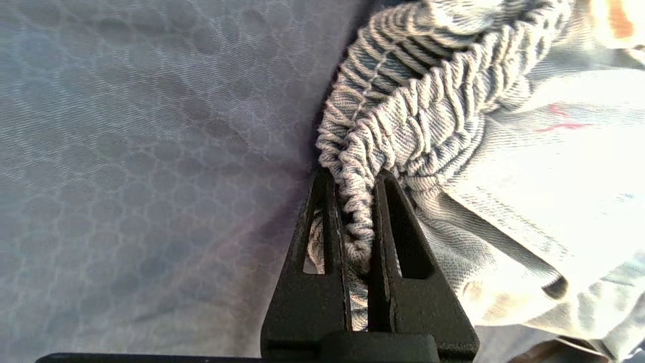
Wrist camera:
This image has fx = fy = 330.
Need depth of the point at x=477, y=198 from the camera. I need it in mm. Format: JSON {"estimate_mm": 112}
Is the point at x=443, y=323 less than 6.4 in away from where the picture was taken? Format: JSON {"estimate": true}
